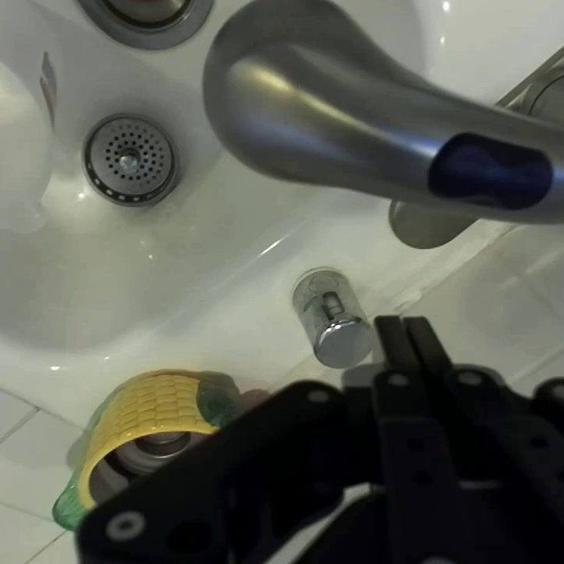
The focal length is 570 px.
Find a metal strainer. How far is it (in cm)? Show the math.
Position in the image: (130, 159)
Endpoints: (84, 160), (175, 160)
Apparent size = 175 - 84 = 91 px
Physical size ≈ 8.0 cm
Depth = focal length · physical size / apparent size = 570 · 8.0 / 91 = 50.1 cm
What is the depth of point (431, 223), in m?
0.41
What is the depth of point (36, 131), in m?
0.33
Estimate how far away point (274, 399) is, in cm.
11.9
